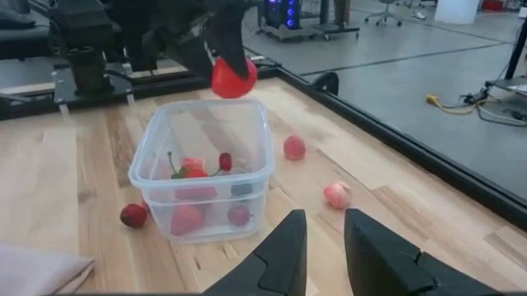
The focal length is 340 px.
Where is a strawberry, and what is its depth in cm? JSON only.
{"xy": [189, 215], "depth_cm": 29.6}
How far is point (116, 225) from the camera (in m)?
0.346
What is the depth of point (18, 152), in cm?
46.5
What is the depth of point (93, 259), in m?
0.297
